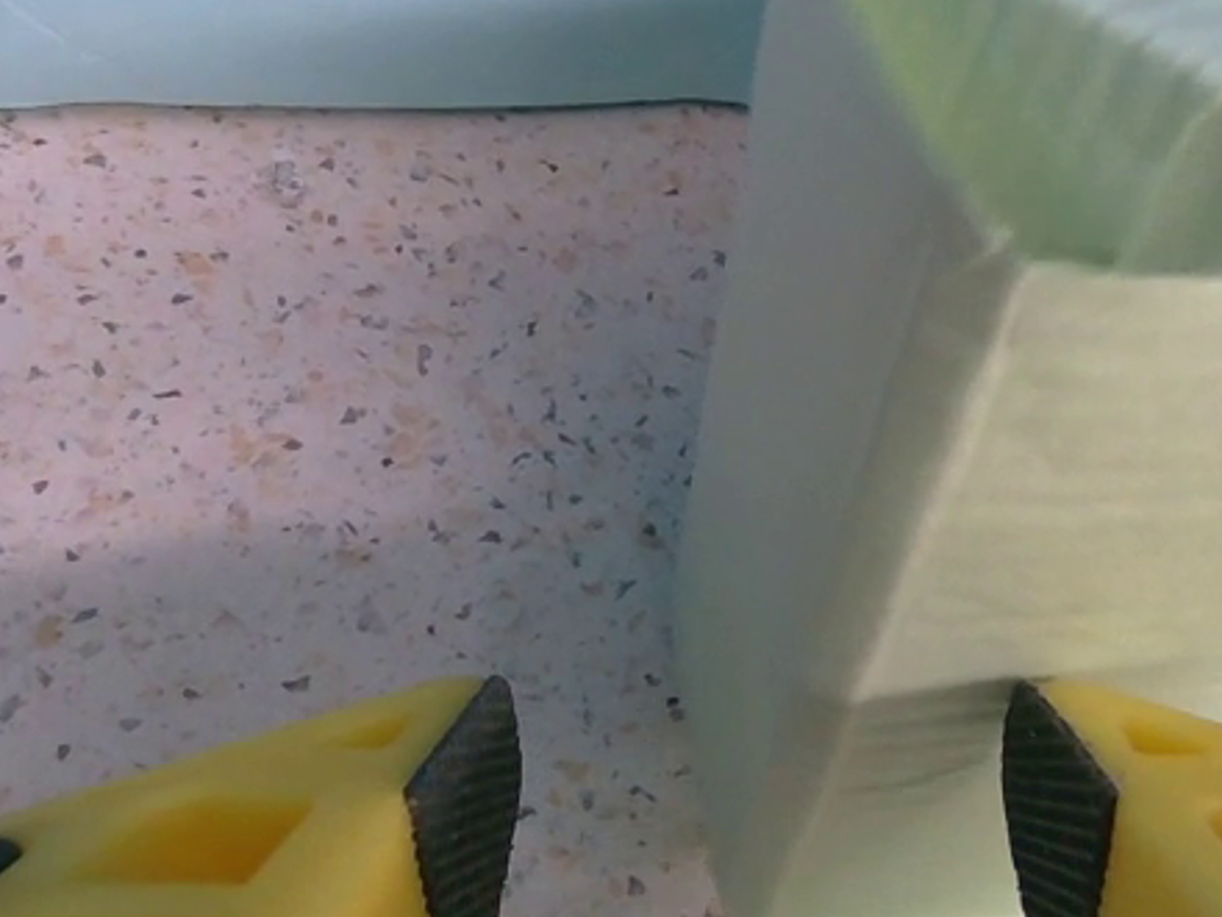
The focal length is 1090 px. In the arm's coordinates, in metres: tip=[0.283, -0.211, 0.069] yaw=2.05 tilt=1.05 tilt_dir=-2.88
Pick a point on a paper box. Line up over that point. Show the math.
Paper box: pixel (1034, 426)
Spot straight below the gripper: (609, 818)
Gap right in the picture ≈ 0.004 m
Gap up in the picture ≈ 0.012 m
Picture right, in the arm's axes = (cos(yaw), sin(yaw)) = (cos(2.05), sin(2.05)) = (-0.461, 0.887)
Picture up, in the arm's axes = (-sin(yaw), cos(yaw)) = (-0.887, -0.461)
Move = gap right · picture right + gap up · picture up = 0.004 · (-0.461, 0.887) + 0.012 · (-0.887, -0.461) = (-0.012, -0.002) m
Target = tip + move = (0.283, -0.211) + (-0.012, -0.002) = (0.271, -0.213) m
Distance to move = √((-0.012)² + (-0.002)²) = 0.012 m
Lined up before the move (within 0.02 m)? 0.012 < 0.02, so yes
